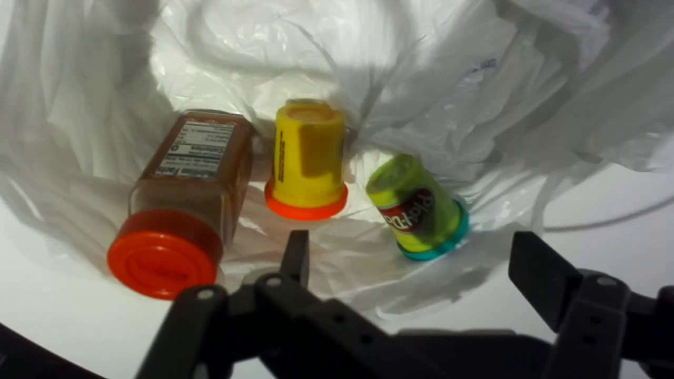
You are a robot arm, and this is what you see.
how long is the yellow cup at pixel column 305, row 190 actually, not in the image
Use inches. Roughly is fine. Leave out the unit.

3

